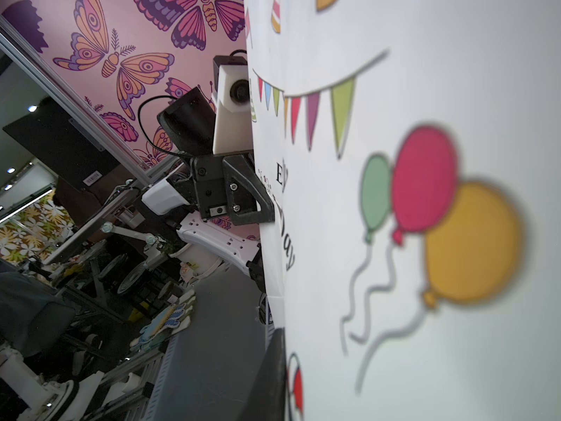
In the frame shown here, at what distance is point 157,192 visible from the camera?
412 millimetres

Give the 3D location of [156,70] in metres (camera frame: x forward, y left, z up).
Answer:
(0.632, 0.321, 0.342)

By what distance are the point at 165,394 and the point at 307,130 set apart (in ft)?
2.610

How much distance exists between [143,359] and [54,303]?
6.707 feet

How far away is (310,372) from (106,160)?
971mm

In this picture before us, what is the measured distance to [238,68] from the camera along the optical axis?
19.2 centimetres

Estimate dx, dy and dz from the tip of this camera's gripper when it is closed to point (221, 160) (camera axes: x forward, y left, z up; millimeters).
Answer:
(125, 60, 92)

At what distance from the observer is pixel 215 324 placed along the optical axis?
70.4cm

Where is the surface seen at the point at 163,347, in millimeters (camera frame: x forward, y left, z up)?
(768, 362, -400)

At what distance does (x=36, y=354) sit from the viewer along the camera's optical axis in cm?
203.0

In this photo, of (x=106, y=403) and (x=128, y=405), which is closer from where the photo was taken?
(x=128, y=405)

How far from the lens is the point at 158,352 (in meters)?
0.755

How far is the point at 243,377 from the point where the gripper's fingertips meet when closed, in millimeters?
521

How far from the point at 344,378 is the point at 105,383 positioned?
3.522ft

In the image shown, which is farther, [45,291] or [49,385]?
[45,291]

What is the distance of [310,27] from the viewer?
61 millimetres

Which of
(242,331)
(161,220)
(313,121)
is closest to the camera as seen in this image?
(313,121)

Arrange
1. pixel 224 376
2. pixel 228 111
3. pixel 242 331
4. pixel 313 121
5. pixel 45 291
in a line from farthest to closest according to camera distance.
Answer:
pixel 45 291, pixel 242 331, pixel 224 376, pixel 228 111, pixel 313 121

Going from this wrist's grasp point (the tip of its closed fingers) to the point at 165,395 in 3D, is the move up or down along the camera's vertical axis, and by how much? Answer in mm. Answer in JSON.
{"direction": "down", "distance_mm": 392}

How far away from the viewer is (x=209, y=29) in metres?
0.594

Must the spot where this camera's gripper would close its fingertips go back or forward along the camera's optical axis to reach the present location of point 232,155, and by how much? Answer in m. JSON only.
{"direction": "forward", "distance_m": 0.125}

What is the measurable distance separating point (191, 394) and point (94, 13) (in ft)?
2.851

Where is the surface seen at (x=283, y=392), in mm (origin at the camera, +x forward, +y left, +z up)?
(68, -1, -48)

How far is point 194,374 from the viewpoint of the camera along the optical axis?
2.031ft

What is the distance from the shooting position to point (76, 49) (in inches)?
23.84

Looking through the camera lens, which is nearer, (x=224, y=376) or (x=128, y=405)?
(x=224, y=376)

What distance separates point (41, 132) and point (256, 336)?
0.817m
